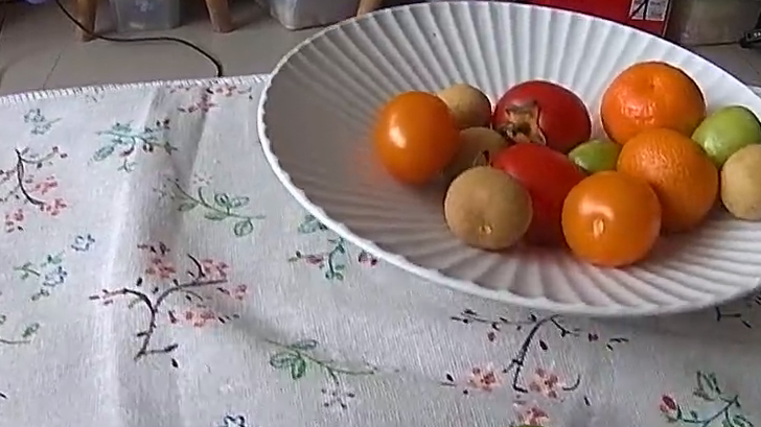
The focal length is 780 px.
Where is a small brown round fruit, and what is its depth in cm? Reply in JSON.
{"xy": [487, 209], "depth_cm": 23.5}
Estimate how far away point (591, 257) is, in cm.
23.6
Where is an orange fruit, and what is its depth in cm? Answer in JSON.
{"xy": [668, 161], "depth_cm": 24.3}
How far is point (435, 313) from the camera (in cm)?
25.5
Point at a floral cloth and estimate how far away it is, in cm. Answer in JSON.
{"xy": [12, 307], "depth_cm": 24.4}
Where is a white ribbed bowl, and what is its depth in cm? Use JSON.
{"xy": [319, 104], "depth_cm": 28.4}
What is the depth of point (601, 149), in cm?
27.6
